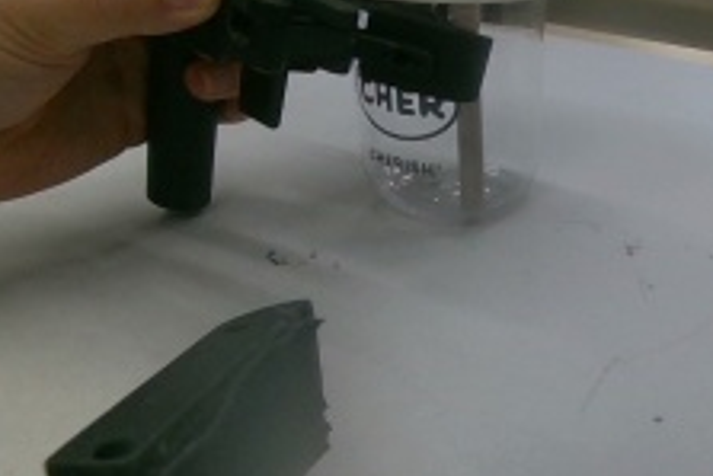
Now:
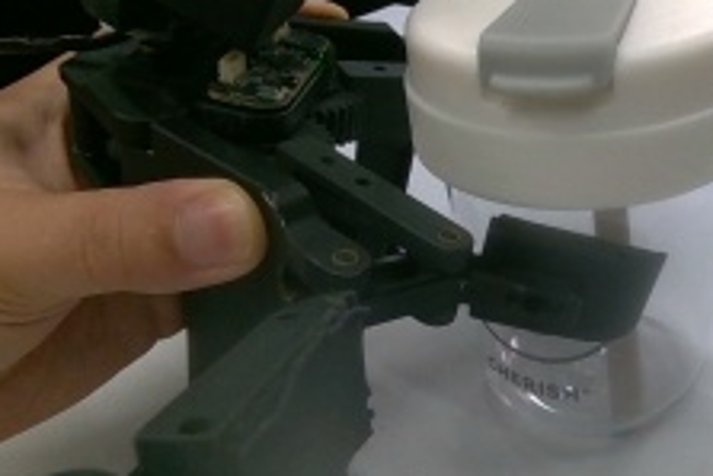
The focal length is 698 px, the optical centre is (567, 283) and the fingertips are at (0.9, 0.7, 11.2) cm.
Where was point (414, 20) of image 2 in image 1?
out of view
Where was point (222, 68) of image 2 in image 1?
out of view
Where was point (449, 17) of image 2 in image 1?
out of view
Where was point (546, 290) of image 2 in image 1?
[408, 47]
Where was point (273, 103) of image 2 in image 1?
out of view
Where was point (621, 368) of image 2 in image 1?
[469, 149]
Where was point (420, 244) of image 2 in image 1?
[324, 8]
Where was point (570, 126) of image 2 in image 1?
out of view
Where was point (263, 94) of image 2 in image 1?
out of view
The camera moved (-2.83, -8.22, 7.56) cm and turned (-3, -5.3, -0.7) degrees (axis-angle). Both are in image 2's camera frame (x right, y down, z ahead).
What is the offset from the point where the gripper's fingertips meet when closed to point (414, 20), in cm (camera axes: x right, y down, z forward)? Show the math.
Same point in image 1: out of view, so can't triangulate
Depth: about 14.7 cm
Right of the camera = (x - centre x) * depth / focal length = (414 - 567) * 14.7 / 698 = -3.2 cm
Down from the camera = (y - centre y) * depth / focal length = (20 - 283) * 14.7 / 698 = -5.5 cm
Offset = (right, down, depth) - fingertips = (-3.2, -5.5, 14.7) - (0.9, 0.7, 11.2) = (-4.1, -6.2, 3.5) cm
Is that point where the fingertips would close? no
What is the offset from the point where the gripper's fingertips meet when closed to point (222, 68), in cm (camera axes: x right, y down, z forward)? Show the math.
Same point in image 1: out of view, so can't triangulate
Depth: about 14.3 cm
Right of the camera = (x - centre x) * depth / focal length = (222 - 567) * 14.3 / 698 = -7.1 cm
Down from the camera = (y - centre y) * depth / focal length = (68 - 283) * 14.3 / 698 = -4.4 cm
Offset = (right, down, depth) - fingertips = (-7.1, -4.4, 14.3) - (0.9, 0.7, 11.2) = (-8.0, -5.1, 3.1) cm
Is that point where the fingertips would close? no
